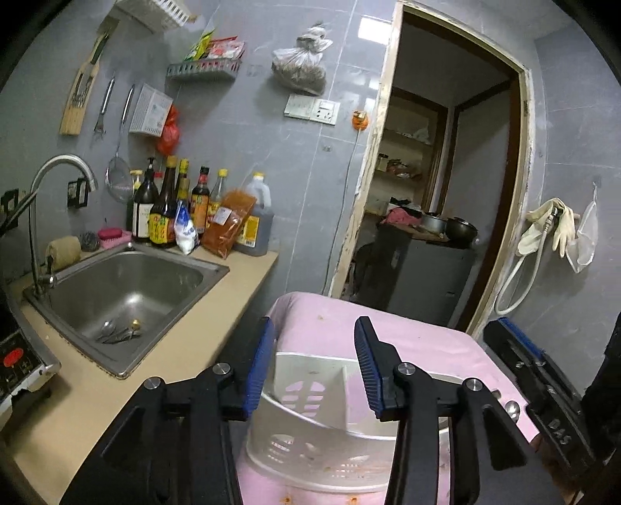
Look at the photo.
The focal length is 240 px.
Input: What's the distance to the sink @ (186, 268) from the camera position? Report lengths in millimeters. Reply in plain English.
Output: Seen from the camera, the sink @ (186, 268) lies at a depth of 548 millimeters.
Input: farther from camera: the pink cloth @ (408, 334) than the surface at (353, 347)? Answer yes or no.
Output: yes
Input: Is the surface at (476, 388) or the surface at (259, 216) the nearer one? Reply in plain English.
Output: Depth-wise, of the surface at (476, 388) and the surface at (259, 216), the nearer is the surface at (476, 388).
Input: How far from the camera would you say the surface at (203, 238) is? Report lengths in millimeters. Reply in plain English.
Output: The camera sees the surface at (203, 238) at a depth of 678 millimeters.
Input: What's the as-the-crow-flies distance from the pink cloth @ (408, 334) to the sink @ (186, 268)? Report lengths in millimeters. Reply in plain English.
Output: The segment joining the pink cloth @ (408, 334) and the sink @ (186, 268) has a length of 545 millimeters.
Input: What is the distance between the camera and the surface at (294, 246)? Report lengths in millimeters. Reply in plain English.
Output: The surface at (294, 246) sits 810 millimeters from the camera.
